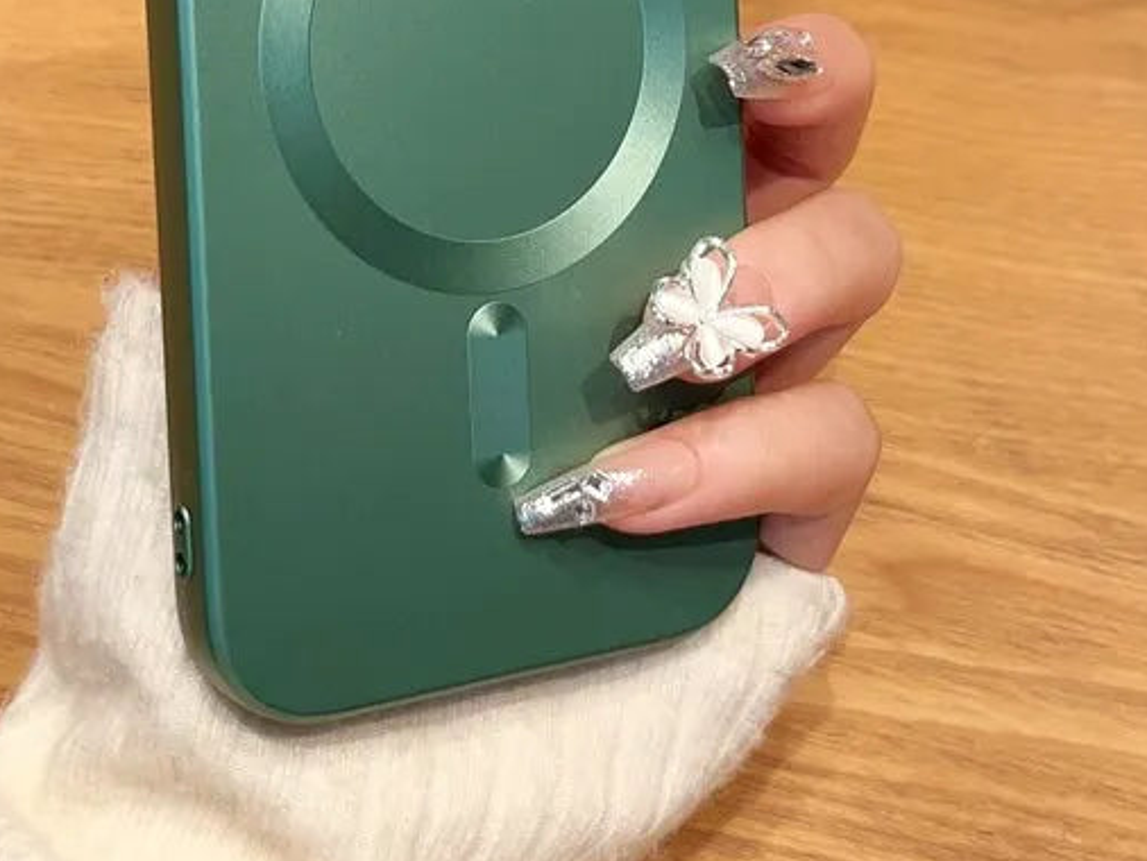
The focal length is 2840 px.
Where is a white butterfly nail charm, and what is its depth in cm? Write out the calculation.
Position in the image: (712, 316)
Edge pixels: (674, 275), (753, 356)
Span in the image = sqrt((753 - 674)**2 + (356 - 275)**2) = 113 px
Physical span ~ 1.3 cm
Depth = focal length * physical span / span in the image = 2840 * 1.3 / 113 = 32.7 cm
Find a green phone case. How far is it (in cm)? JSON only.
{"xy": [429, 32], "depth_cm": 31.6}
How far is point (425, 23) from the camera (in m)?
0.317
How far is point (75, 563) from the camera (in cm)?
32.4
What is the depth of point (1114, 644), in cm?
34.6
